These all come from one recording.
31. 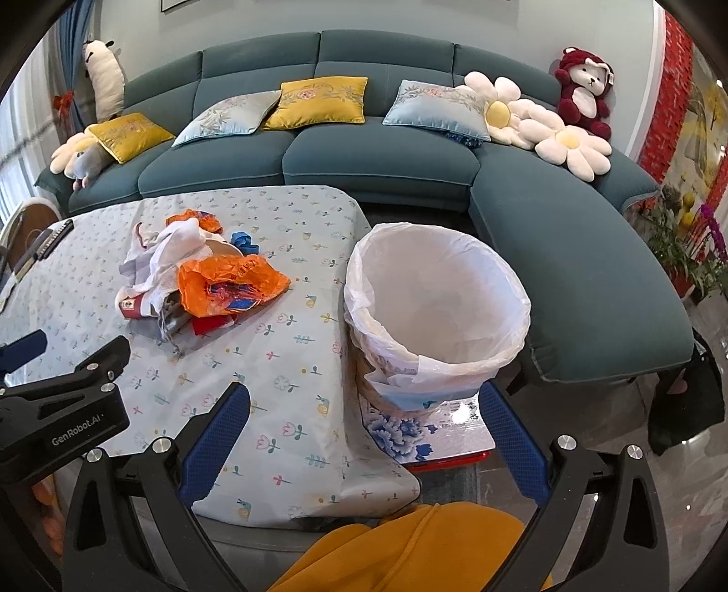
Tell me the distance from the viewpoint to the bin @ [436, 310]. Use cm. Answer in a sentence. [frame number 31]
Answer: The bin @ [436, 310] sits about 52.2 centimeters away.
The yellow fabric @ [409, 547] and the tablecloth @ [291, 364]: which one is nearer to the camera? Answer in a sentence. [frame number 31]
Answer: I'd say the yellow fabric.
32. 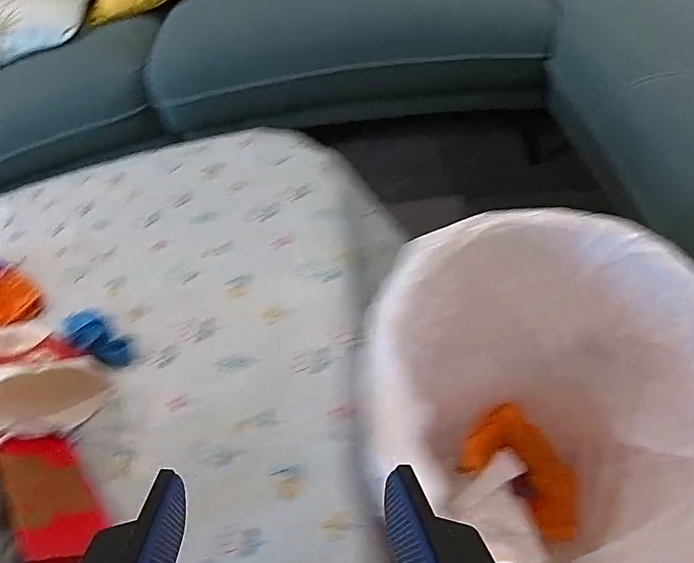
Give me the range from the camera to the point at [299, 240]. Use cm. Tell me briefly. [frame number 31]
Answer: About 42.8 centimeters.
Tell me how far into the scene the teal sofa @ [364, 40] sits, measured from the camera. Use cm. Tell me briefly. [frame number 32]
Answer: Somewhere near 76.5 centimeters.
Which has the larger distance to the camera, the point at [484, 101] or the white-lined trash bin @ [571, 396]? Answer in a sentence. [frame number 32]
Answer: The point at [484, 101] is further.
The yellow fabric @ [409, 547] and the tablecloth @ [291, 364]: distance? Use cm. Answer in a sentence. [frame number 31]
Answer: I get 21.5 centimeters.
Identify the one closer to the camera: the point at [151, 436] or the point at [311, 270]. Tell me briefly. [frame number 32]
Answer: Should be the point at [151, 436].
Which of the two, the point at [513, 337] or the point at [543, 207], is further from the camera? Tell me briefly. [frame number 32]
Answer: The point at [543, 207], I'd say.
